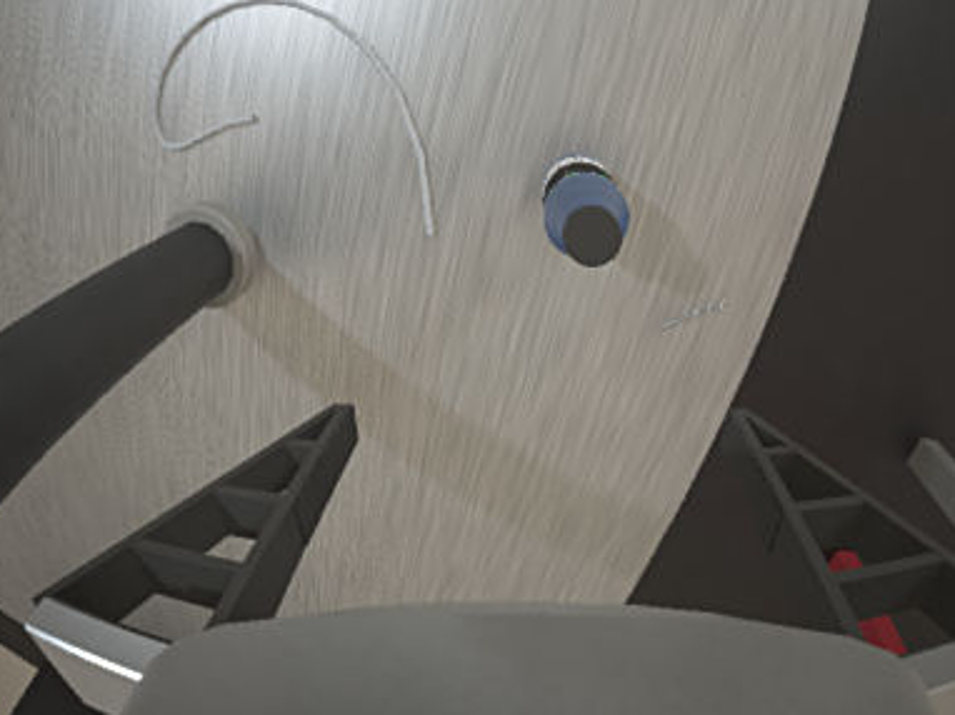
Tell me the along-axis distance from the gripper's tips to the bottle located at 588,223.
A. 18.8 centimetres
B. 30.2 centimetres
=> A
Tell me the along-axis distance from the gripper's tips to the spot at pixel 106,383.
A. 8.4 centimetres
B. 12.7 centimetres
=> B
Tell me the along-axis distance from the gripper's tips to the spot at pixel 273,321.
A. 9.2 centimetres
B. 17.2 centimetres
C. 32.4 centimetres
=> C
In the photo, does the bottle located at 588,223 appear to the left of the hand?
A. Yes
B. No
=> B
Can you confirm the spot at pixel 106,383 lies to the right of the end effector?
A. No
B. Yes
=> A
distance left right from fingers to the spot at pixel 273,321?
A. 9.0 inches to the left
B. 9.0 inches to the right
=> A
